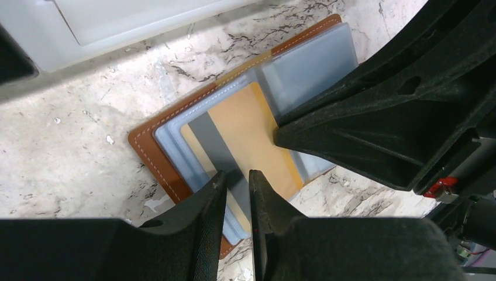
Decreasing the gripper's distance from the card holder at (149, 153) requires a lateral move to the left.
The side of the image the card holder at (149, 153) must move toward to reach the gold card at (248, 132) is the right.
